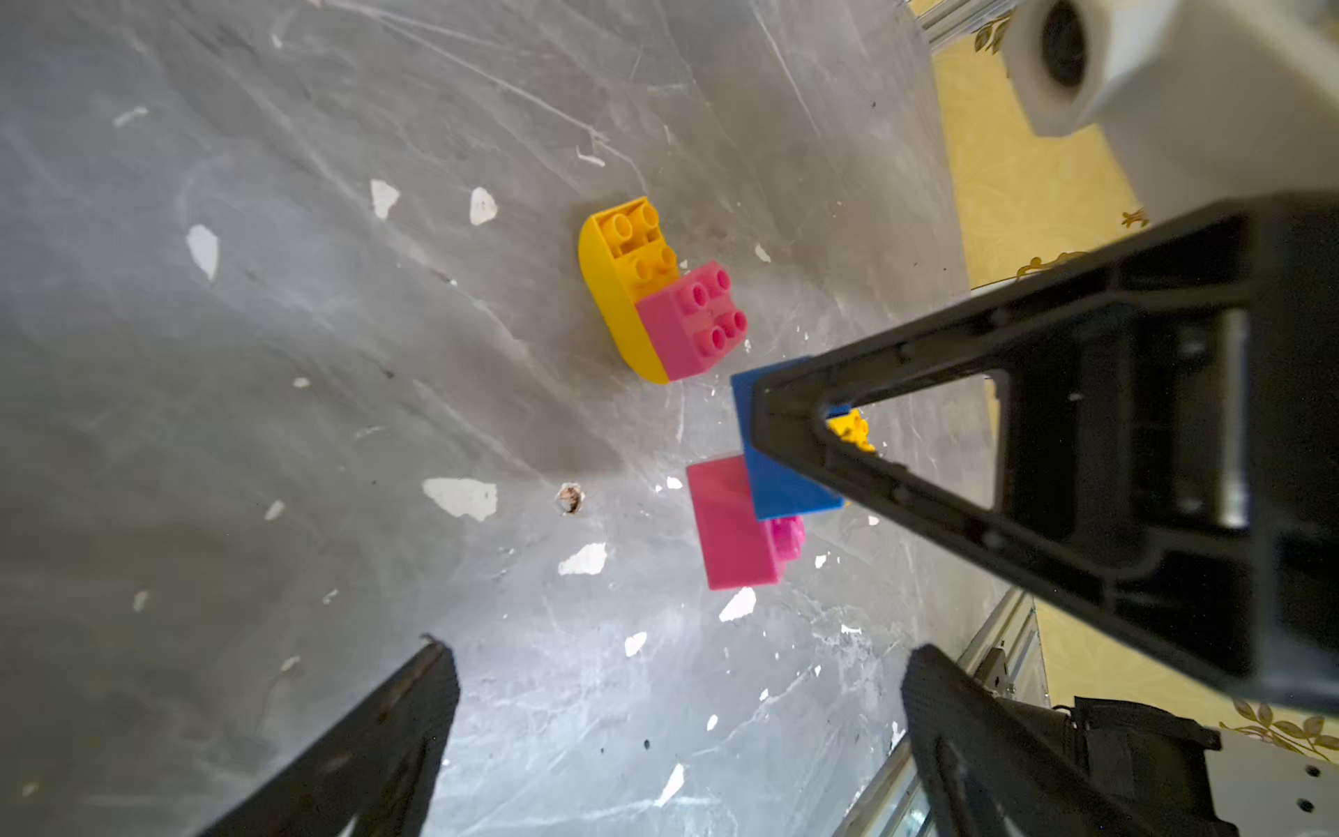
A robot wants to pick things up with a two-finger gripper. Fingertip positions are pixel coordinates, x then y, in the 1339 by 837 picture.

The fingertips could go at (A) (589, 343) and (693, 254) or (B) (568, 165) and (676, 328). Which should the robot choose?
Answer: A

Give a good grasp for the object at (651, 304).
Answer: [[601, 319], [683, 273]]

